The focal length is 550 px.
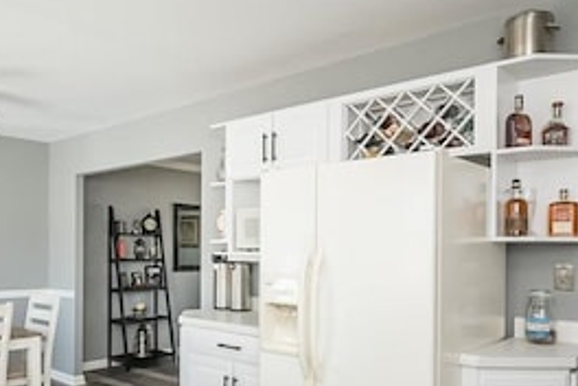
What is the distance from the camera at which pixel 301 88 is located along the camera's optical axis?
12.3ft

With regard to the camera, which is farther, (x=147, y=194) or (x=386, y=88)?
(x=147, y=194)

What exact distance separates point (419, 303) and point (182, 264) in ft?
17.3

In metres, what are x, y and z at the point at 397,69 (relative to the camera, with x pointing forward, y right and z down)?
(3.31, 0.59, -0.67)

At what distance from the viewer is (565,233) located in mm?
2588

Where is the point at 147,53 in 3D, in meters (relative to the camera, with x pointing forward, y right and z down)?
(3.38, -0.88, -0.82)

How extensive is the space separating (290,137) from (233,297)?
1167mm

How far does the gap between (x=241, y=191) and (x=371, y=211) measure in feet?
4.88

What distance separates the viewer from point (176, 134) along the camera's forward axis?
451cm

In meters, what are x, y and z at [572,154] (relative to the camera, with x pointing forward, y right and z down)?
(2.69, 1.27, -0.15)

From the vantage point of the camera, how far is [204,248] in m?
4.13

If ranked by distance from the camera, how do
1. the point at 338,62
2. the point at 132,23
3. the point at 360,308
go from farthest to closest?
the point at 338,62, the point at 132,23, the point at 360,308

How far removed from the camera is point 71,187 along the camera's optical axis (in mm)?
5549

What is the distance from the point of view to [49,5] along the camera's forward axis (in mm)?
2691

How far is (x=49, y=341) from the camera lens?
369 cm

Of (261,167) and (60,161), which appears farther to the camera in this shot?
(60,161)

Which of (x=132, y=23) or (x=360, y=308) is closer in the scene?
(x=360, y=308)

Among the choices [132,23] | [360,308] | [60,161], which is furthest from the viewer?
[60,161]

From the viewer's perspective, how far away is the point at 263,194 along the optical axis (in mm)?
2687

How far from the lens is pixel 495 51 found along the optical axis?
2.97m

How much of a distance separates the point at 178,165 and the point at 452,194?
5028 millimetres

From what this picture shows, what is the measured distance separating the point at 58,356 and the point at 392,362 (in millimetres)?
4545

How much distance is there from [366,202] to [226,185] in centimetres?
149
